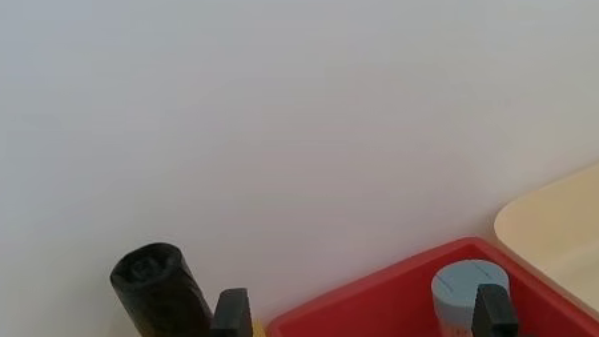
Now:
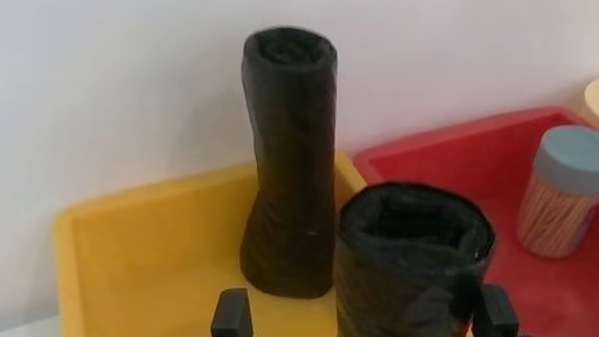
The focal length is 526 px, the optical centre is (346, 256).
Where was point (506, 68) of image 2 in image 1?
[403, 216]
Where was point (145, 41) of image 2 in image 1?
[46, 278]
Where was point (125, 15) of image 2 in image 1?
[24, 264]
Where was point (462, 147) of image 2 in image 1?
[376, 295]
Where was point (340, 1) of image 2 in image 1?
[208, 208]
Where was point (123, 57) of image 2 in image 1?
[31, 293]
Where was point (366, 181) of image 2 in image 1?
out of view
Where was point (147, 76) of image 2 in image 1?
[55, 302]
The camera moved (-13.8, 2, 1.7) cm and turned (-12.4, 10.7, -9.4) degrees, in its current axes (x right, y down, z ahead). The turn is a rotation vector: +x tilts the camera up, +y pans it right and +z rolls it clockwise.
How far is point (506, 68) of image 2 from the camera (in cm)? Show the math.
In image 1: (403, 216)
Lens distortion: small
Without the rotation = (403, 216) rotated by (12.4, -10.7, 9.4) degrees = (320, 100)
Shift in x = 320 - 506 = -186 px
Pixels from centre = 320 - 346 = -26 px
Depth = (focal length * move right - pixels from centre * move ahead) / shift = (526 * (-13.8) - (-26) * 1.7) / (-186) = (-7258.8 - (-44.2)) / (-186) = -7214.6 / (-186) = 38.8 cm
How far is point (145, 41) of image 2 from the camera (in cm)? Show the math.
In image 1: (46, 278)
Lens distortion: small
Without the rotation = (46, 278) rotated by (12.4, -10.7, 9.4) degrees = (-102, 91)
Shift in x = -102 - 145 = -247 px
Pixels from centre = -102 - 346 = -448 px
Depth = (focal length * move right - pixels from centre * move ahead) / shift = (526 * (-13.8) - (-448) * 1.7) / (-247) = (-7258.8 - (-761.6)) / (-247) = -6497.2 / (-247) = 26.3 cm
